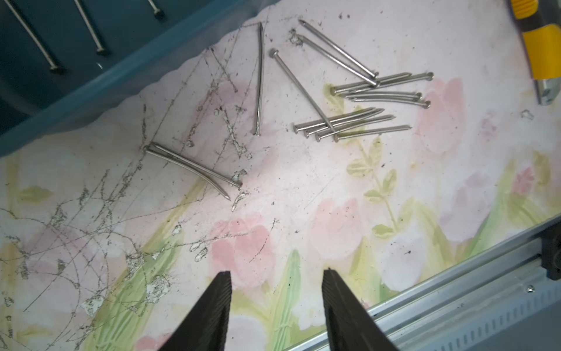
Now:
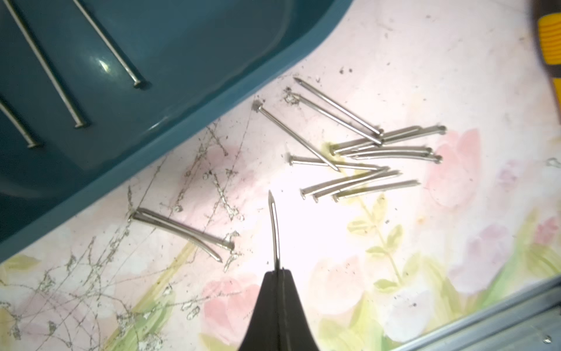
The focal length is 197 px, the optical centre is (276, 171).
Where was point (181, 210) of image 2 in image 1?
[192, 145]
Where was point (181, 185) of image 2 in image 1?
[193, 119]
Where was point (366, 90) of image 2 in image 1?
[362, 36]
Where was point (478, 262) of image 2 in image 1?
[465, 210]
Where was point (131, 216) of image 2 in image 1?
[144, 148]
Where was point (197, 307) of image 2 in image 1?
[205, 248]
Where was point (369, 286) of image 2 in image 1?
[367, 231]
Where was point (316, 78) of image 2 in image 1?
[318, 21]
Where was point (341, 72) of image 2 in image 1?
[340, 17]
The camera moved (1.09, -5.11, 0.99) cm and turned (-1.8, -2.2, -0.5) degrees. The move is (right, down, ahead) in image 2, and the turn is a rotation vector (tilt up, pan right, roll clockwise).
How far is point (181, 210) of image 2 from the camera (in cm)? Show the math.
In image 1: (192, 145)
Lens distortion: small
With the camera's turn undone = (192, 145) rotated by (1.8, 2.2, 0.5) degrees = (201, 138)
Parallax in y = 138 - 210 = -72 px
Pixels from centre = 138 - 171 = -33 px
Depth = (focal length * move down - pixels from centre * move ahead) / parallax = (197 * (-5.11) - (-33) * 0.99) / (-72) = (-1006.67 - (-32.67)) / (-72) = -974 / (-72) = 13.5 cm
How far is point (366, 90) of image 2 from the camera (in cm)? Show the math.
In image 1: (362, 36)
Lens distortion: small, but non-square pixels can throw off triangulation
Depth ≈ 14.2 cm
